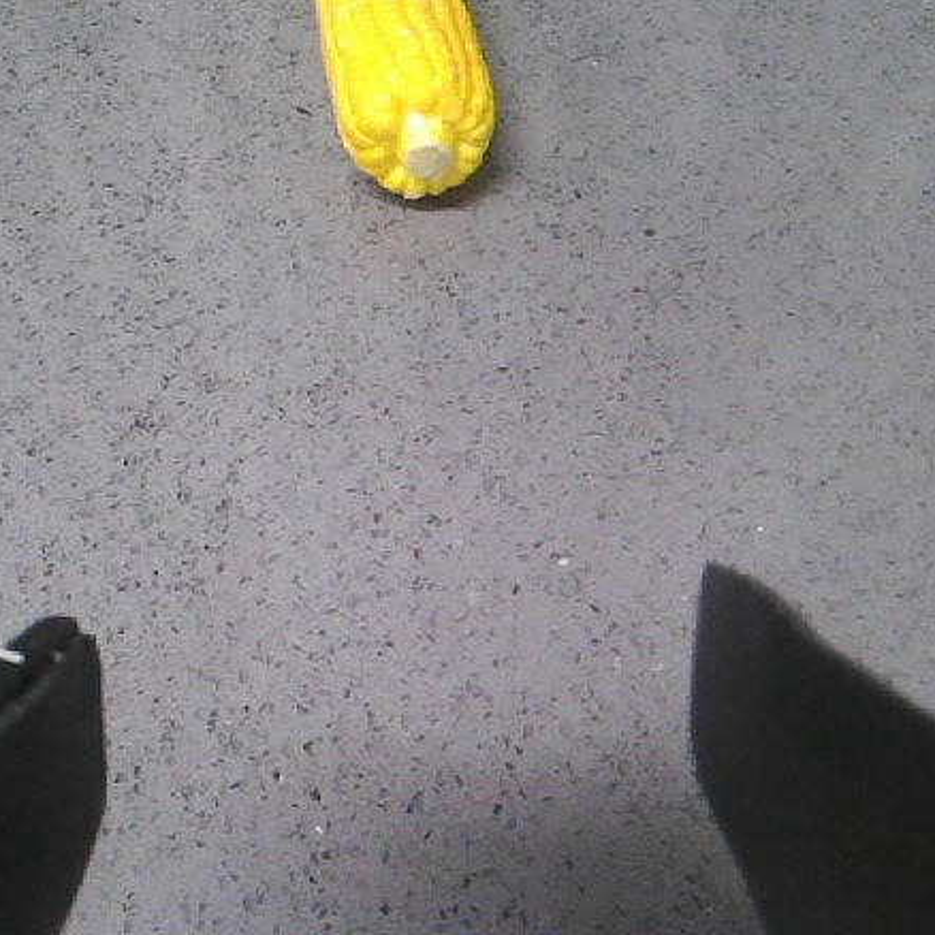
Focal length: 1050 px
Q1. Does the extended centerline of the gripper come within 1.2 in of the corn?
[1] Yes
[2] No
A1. 2

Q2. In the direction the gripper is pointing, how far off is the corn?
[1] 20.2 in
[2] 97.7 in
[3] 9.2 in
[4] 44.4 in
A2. 3

